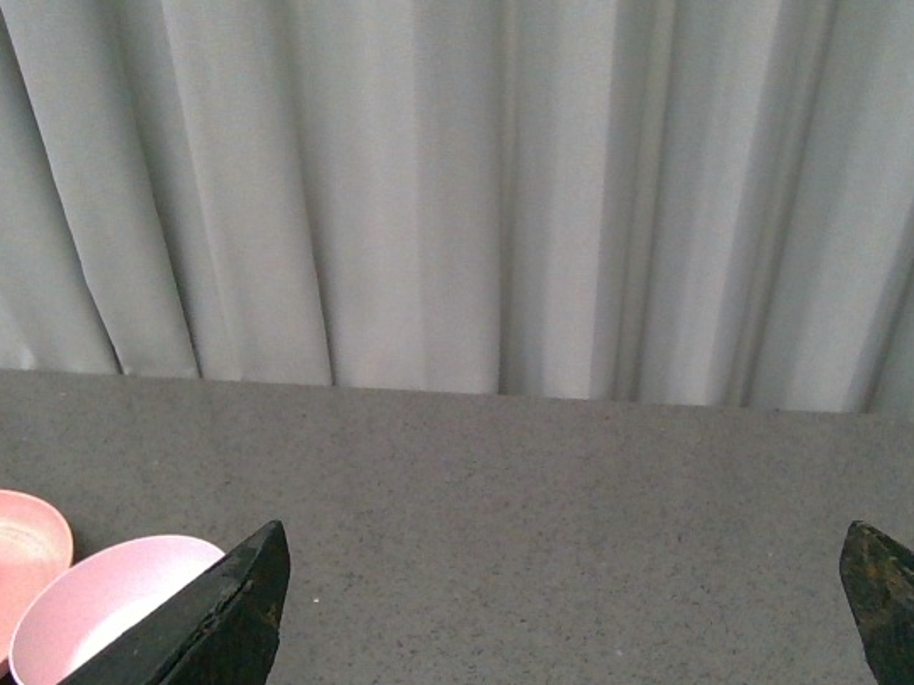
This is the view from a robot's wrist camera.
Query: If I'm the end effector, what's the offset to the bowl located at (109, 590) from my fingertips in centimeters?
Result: left: 25.6 centimeters, down: 25.8 centimeters, forward: 22.8 centimeters
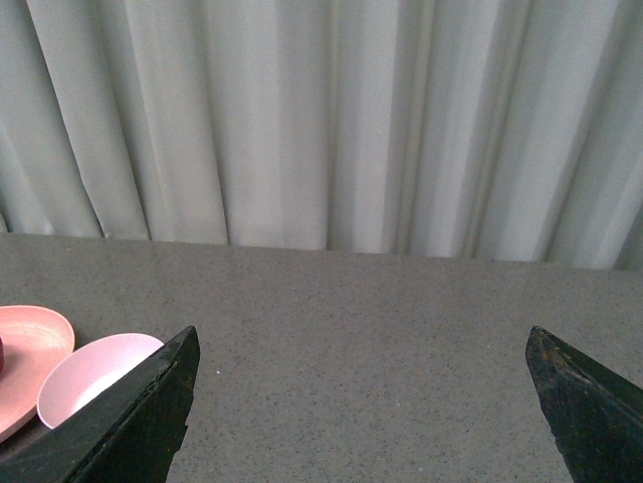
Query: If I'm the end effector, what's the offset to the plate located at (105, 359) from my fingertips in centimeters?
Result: left: 24.5 centimeters, down: 25.6 centimeters, forward: 23.8 centimeters
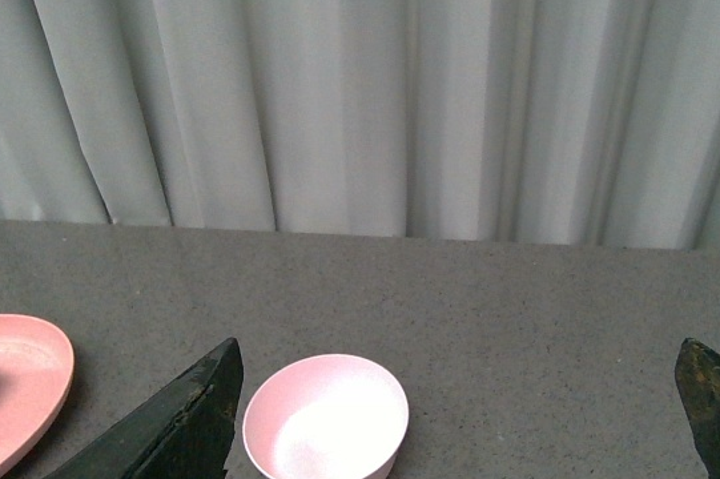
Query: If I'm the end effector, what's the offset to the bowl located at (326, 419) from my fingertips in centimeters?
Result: left: 7.4 centimeters, down: 28.7 centimeters, forward: 22.8 centimeters
